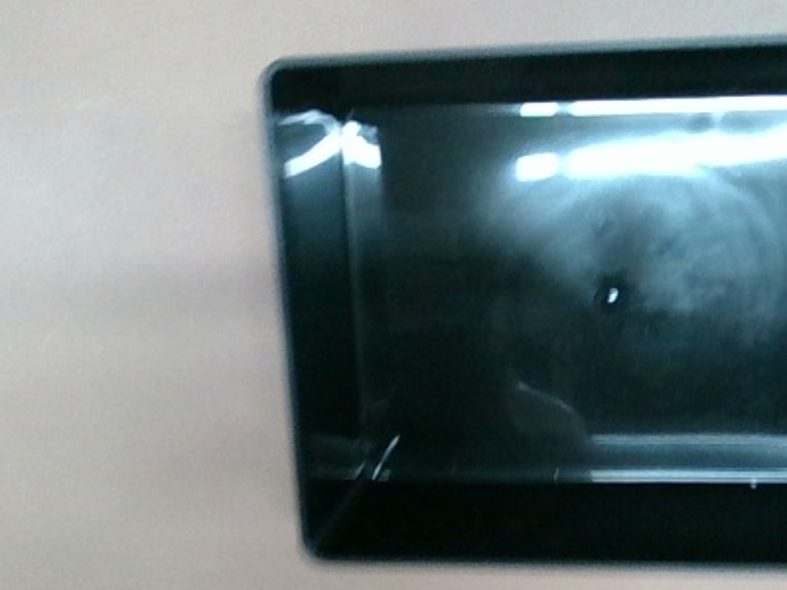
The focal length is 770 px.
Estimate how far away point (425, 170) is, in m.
0.440
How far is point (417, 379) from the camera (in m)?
0.472
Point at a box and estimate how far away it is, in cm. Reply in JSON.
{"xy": [630, 304], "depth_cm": 44.8}
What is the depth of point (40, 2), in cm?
43.5
